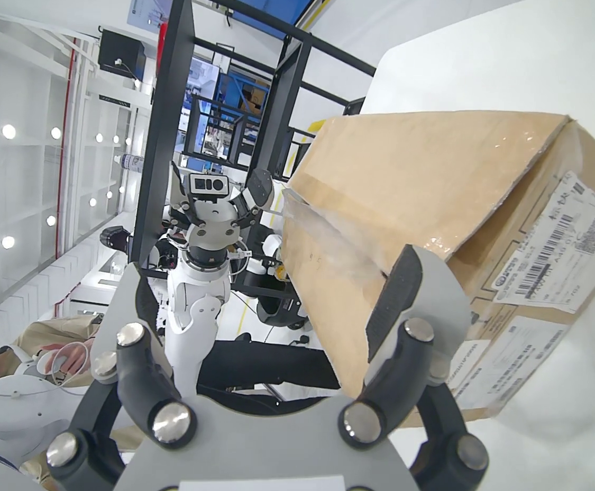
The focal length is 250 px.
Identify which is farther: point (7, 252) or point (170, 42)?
point (7, 252)

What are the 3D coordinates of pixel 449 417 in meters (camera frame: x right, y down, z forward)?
(0.042, 0.048, 0.074)

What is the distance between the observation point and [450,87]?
1.256 ft

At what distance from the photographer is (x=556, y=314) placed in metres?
0.205

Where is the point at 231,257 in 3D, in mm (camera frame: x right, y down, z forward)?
(-111, 23, 418)

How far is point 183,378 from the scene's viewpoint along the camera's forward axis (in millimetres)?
464

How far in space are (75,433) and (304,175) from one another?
0.371m

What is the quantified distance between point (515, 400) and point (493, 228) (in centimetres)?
20.7

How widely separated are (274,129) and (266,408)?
86.4 centimetres

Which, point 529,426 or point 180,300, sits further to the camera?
point 180,300

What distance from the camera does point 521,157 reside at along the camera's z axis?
13.3 cm

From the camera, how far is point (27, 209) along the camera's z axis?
3.680 meters

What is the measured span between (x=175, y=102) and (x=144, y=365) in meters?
0.862

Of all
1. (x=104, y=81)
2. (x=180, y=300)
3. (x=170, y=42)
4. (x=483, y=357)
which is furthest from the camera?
(x=104, y=81)

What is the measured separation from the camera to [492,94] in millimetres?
319

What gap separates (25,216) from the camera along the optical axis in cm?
362.9

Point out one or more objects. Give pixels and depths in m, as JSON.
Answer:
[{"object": "table", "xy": [478, 37], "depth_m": 0.346}, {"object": "box", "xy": [414, 179], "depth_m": 0.197}]

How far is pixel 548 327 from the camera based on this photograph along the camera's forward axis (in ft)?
0.692
